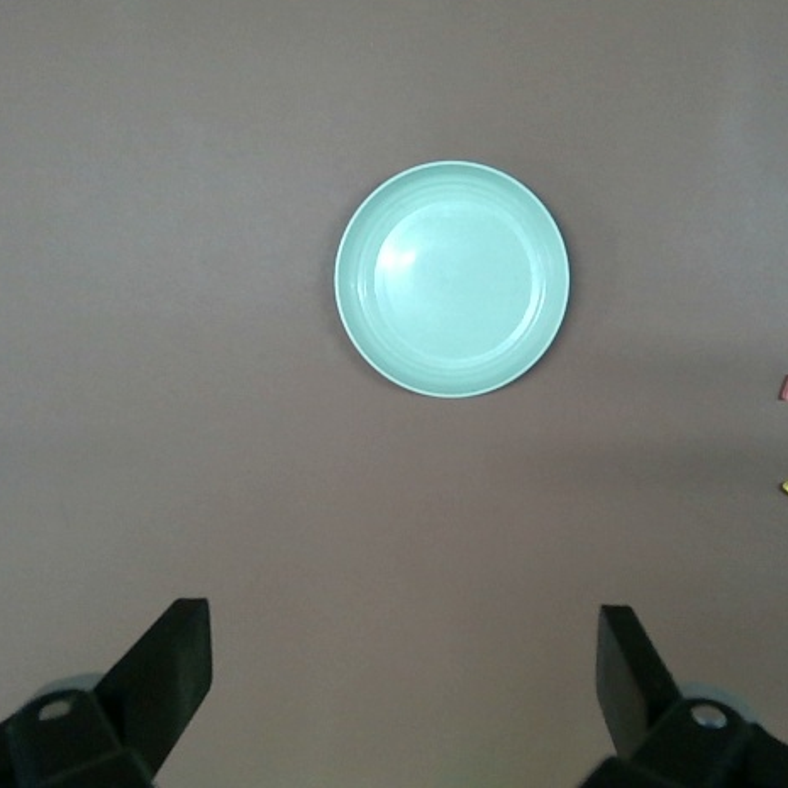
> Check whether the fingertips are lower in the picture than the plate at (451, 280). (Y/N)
Y.
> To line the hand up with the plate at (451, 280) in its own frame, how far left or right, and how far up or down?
1.3 centimetres to the right, 12.0 centimetres up.
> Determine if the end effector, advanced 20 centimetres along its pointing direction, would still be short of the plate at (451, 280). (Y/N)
Y.
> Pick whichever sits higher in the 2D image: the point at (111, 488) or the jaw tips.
The point at (111, 488).
